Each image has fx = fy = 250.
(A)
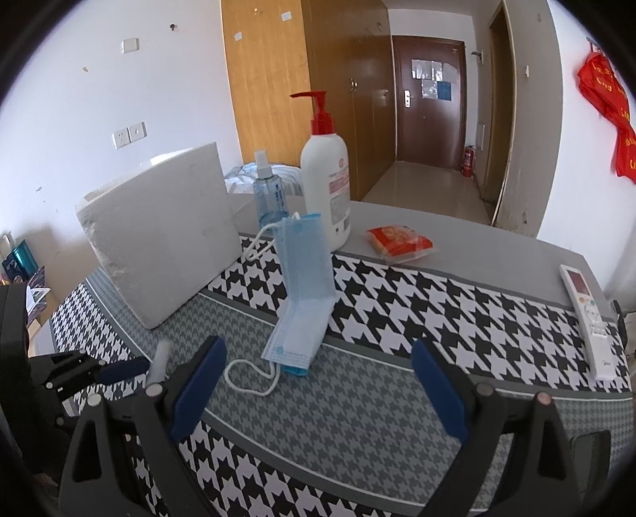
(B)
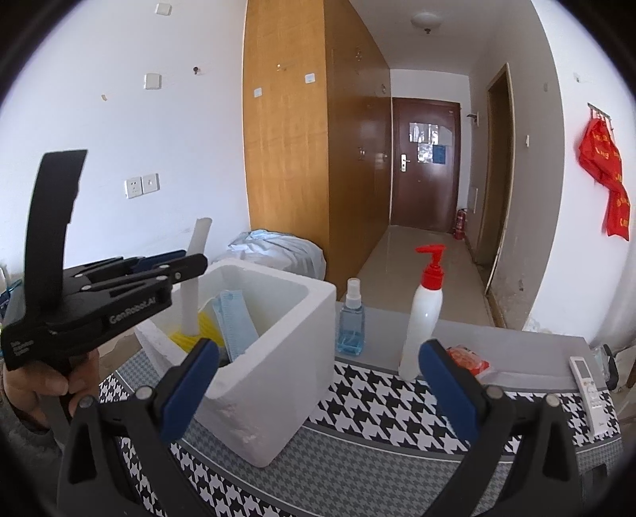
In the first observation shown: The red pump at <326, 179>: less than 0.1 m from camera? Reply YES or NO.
NO
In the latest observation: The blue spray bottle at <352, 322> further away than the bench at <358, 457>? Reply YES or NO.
YES
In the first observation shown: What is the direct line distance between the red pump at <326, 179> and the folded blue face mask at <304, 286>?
Roughly 0.117 m
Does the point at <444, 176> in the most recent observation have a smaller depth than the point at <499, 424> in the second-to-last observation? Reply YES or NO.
NO
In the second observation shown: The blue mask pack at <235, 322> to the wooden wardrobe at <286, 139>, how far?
Roughly 1.280 m
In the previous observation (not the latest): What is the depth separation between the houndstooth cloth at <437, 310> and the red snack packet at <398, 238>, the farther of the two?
Roughly 0.060 m
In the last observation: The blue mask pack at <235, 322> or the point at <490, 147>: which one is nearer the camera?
The blue mask pack at <235, 322>
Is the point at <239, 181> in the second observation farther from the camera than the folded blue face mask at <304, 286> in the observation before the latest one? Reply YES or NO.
YES
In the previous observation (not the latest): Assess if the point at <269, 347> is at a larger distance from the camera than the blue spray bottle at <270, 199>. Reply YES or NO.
NO
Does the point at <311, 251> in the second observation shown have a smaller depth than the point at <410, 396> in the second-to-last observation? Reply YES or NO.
NO
